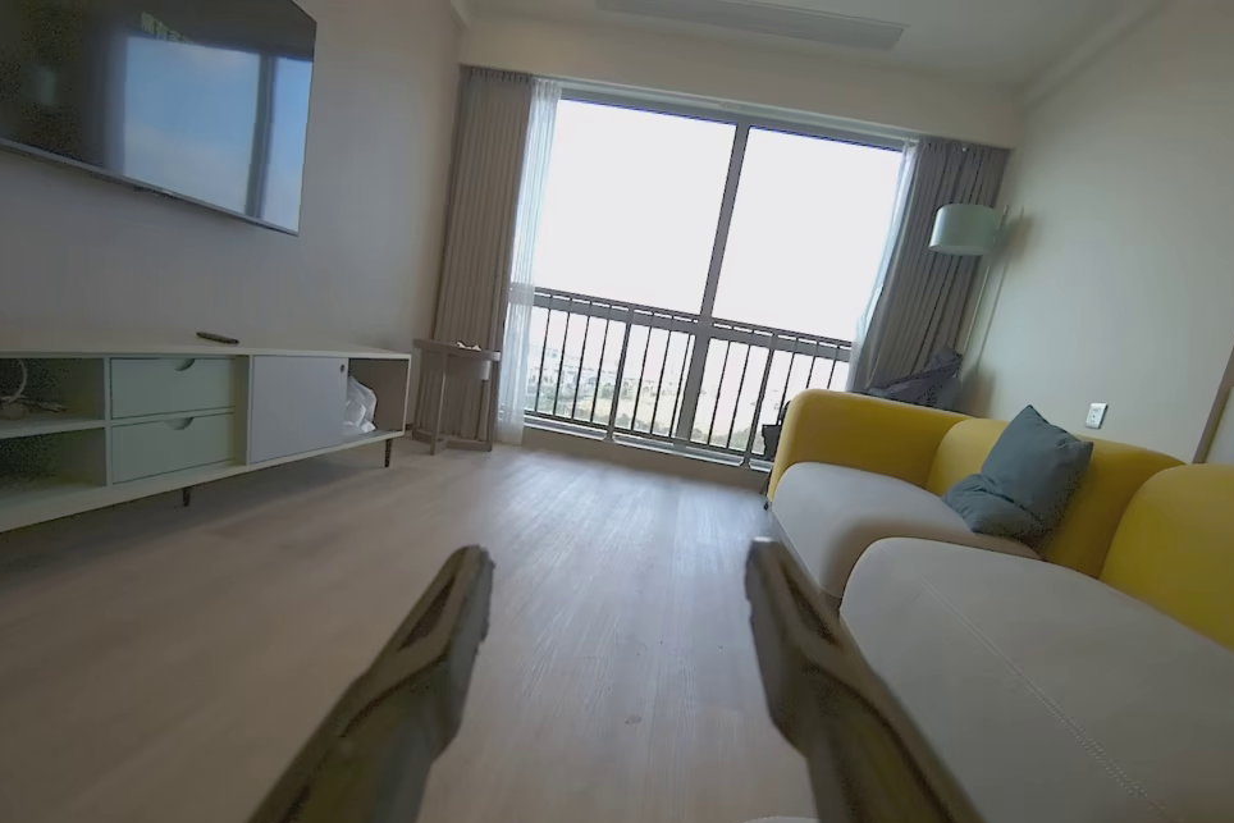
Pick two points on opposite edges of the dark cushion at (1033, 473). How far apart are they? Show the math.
Physical size: about 33.2 cm
Edge pixels: (981, 532), (1069, 434)
Apparent size = sqrt((1069 - 981)^2 + (532 - 434)^2) = 132 px
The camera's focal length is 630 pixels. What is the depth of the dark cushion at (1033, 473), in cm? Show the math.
Distance from the camera = focal length * physical size / apparent size = 630 * 33.2 / 132 = 158.5 cm
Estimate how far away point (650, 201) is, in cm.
344.9
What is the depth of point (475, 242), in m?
3.368
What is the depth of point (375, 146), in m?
2.663
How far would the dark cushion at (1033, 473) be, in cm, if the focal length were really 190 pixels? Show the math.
Distance from the camera = focal length * physical size / apparent size = 190 * 33.2 / 132 = 47.8 cm
